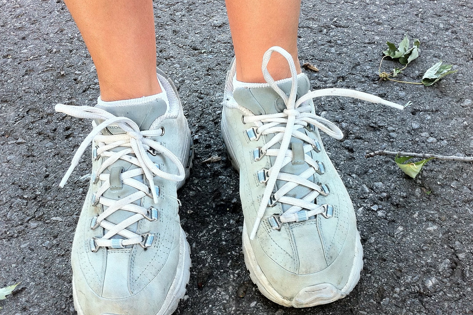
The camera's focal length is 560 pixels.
1. The white sock @ 136,100 to the shoelace @ 283,136, how far in centimeters? Number only.
14.0
2. What distance separates the white sock @ 136,100 from the camera in centimeters? Number only.
52.0
3. What depth would a depth sensor at the camera report for the shoelace @ 283,136 in centimeters? Number only.
51.4
4. Is the sneaker @ 132,213 less than 23 cm away from where the picture was taken? Reply YES or NO.
NO
5. Please compute the straight-line distance between the shoe tongue @ 271,107 and the white rubber sole @ 306,292. Answer in centimeters. Number only.
17.0
6. What depth does the camera see the shoe tongue @ 271,107 at in centimeters? Number only.
52.3
7. What's the distance to the point at 415,118 from the camera position in centimeters? Number only.
65.9
8. Work out whether the point at 123,178 or the point at 13,230 is the more distant one.
point at 13,230
